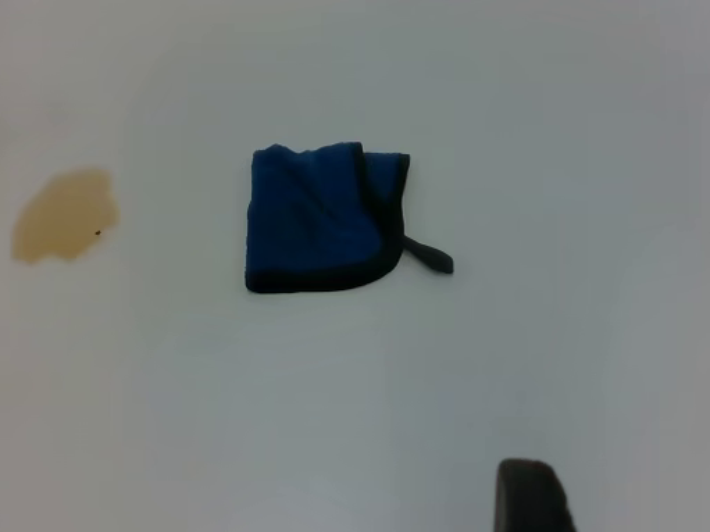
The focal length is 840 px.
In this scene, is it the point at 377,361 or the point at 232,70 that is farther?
the point at 232,70

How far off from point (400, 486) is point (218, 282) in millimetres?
185

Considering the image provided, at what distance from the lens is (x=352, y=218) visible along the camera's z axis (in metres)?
0.578

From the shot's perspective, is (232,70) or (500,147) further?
(232,70)

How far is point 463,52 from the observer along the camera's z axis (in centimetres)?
67.9

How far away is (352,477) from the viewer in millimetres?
475

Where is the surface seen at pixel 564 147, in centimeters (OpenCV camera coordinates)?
(15.1, -8.5, 61.3)

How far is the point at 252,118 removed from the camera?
647 mm

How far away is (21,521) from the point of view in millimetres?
473

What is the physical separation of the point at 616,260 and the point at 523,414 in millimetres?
131

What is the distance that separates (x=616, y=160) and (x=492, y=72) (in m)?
0.124

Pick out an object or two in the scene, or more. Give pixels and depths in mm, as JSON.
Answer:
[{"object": "rag", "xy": [324, 218], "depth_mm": 579}, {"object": "stain", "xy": [64, 215], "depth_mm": 601}]

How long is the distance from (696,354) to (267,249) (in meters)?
0.278

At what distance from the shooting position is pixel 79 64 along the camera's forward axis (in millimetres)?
693

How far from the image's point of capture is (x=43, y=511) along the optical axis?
475 millimetres

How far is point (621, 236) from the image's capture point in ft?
1.847

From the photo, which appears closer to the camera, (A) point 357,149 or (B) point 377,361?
(B) point 377,361

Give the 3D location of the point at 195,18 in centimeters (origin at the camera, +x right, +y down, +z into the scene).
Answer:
(-13.4, -20.7, 71.9)
